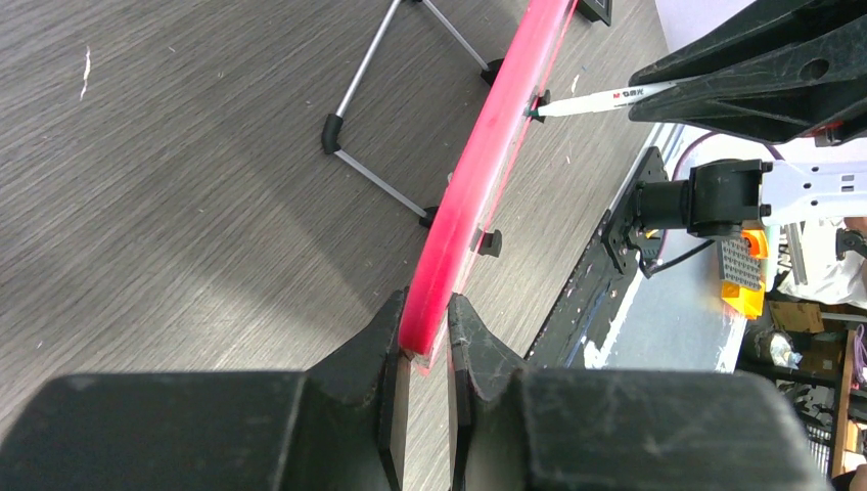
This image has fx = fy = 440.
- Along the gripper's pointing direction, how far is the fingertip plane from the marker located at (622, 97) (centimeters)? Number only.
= 12.8
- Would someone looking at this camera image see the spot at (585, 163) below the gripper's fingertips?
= no
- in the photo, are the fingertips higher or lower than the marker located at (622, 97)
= lower
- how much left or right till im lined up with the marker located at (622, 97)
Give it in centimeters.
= right: 10.3
